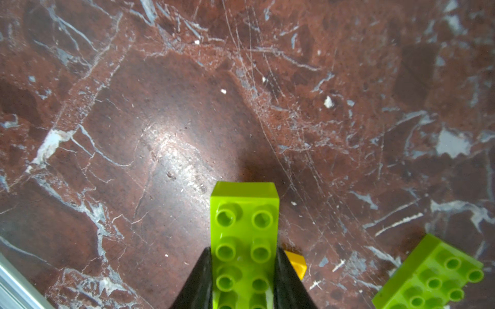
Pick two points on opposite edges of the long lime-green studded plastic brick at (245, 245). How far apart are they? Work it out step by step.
Actual span ≈ 3.0 cm
Opposite edges: (211, 245), (276, 245)
Span in the image = 276 − 211 = 65 px
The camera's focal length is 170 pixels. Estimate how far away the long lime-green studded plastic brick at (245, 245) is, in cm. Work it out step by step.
Distance = focal length × actual span / span in the image = 170 × 3.0 / 65 = 7.8 cm
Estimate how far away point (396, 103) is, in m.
0.103
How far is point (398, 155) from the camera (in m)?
0.109
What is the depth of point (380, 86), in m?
0.102
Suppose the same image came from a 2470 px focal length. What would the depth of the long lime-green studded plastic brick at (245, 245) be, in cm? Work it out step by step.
Distance = focal length × actual span / span in the image = 2470 × 3.0 / 65 = 114.0 cm
